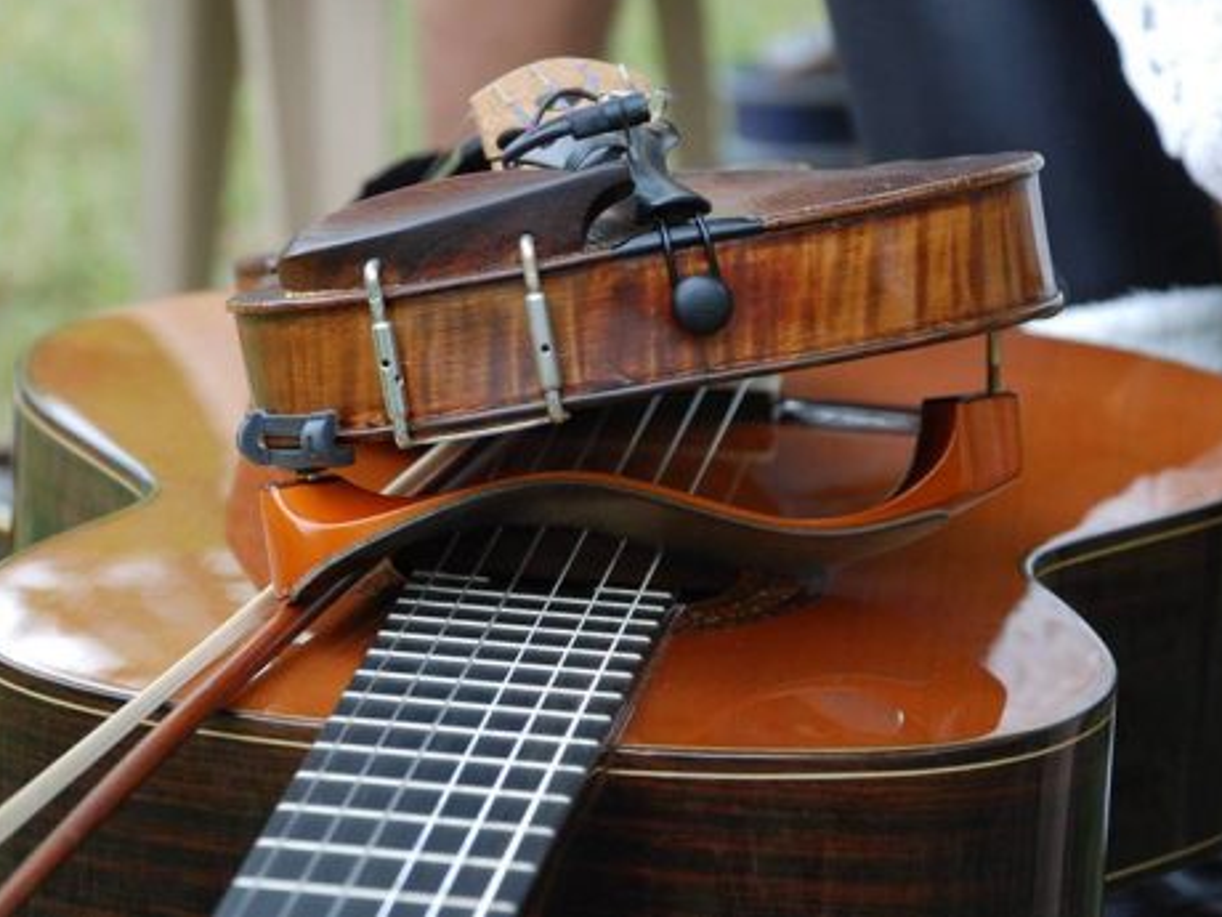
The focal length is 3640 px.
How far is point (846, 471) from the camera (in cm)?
106.8
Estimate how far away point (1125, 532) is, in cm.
100.9
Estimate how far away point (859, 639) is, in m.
0.933
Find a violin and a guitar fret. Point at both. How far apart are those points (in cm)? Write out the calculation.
Violin: pixel (620, 277), depth ~ 89.2 cm
Guitar fret: pixel (444, 766), depth ~ 85.1 cm
Difference across the image ~ 12.3 cm
Depth difference = 89.2 - 85.1 = 4.1 cm
Distance = sqrt(difference across the image**2 + depth difference**2) = sqrt(12.3**2 + 4.1**2) = 13.0 cm
